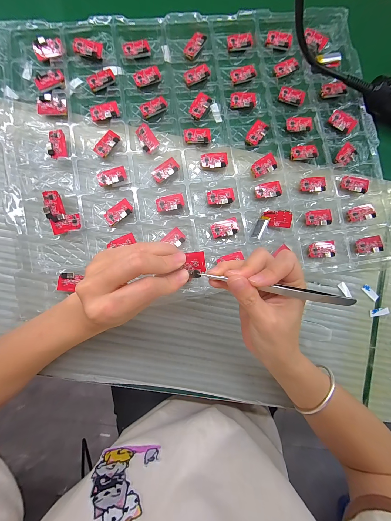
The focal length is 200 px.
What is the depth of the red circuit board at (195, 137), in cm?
27.0
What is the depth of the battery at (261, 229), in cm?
26.5
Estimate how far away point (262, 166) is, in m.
0.268
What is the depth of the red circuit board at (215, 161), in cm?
26.6
